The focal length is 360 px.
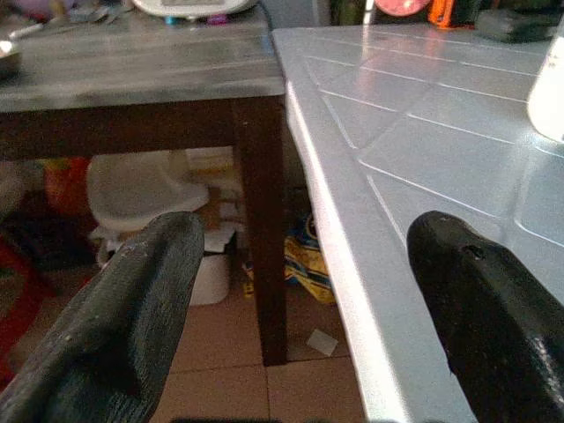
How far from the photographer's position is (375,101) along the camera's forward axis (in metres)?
0.352

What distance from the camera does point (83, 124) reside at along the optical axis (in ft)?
1.397

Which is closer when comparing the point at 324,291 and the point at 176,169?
the point at 324,291

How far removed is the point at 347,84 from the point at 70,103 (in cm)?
31.2

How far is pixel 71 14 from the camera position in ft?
2.515

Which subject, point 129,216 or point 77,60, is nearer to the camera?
point 77,60

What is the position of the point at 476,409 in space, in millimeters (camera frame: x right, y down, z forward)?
(40, 42, 73)

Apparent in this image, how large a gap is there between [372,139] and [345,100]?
0.300 feet

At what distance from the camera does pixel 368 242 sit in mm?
191

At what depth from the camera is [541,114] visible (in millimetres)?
267

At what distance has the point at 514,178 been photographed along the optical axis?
237 millimetres

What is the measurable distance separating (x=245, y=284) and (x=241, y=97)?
721 mm

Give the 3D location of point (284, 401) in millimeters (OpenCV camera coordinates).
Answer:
(4, 437, 797)

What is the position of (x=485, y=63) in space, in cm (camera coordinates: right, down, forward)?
(25.9, -18.4, 44.9)

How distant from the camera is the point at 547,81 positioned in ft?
0.879

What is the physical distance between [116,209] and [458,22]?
844 millimetres

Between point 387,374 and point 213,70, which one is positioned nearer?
point 387,374

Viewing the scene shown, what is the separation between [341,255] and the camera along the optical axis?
0.190 m

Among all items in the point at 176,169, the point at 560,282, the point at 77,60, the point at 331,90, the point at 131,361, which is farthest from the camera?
the point at 176,169

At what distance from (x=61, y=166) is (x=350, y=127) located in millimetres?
954

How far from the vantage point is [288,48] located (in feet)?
1.777

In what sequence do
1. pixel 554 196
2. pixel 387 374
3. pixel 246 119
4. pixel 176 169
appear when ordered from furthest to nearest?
pixel 176 169 → pixel 246 119 → pixel 554 196 → pixel 387 374

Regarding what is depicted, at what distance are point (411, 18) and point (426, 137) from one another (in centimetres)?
48.9
